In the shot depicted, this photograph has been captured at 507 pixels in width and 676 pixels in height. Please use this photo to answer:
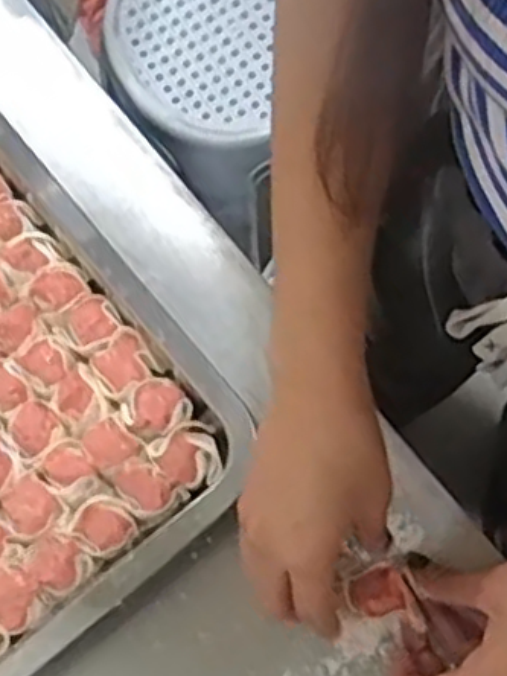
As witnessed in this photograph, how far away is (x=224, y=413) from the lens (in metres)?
0.477

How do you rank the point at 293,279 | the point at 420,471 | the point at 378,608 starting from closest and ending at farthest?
1. the point at 293,279
2. the point at 378,608
3. the point at 420,471

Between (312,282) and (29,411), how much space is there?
19.3 cm

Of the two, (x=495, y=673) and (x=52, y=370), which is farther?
(x=52, y=370)

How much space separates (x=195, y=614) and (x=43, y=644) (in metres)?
0.082

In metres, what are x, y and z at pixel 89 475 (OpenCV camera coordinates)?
(-0.085, 0.072, 0.493)

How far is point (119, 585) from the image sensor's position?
1.512 feet

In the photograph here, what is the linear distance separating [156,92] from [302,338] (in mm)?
621

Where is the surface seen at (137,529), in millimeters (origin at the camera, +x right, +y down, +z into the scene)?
(-60, 100, 491)

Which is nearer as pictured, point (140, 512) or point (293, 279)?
point (293, 279)

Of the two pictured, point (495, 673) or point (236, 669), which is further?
point (236, 669)

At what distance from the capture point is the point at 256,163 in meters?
0.952

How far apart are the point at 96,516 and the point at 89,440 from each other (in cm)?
4.0

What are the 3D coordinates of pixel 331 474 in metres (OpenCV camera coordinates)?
(0.035, 0.061, 0.408)

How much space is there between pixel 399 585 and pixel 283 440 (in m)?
0.109

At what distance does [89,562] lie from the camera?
489 millimetres

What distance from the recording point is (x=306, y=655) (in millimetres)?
482

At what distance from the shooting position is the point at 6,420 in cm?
51.0

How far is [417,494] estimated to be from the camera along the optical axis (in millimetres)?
499

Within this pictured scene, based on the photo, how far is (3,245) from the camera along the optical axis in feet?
1.744

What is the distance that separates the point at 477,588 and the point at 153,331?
0.210 meters

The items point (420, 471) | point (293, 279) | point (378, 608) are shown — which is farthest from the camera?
point (420, 471)

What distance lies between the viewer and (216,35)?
0.966 meters
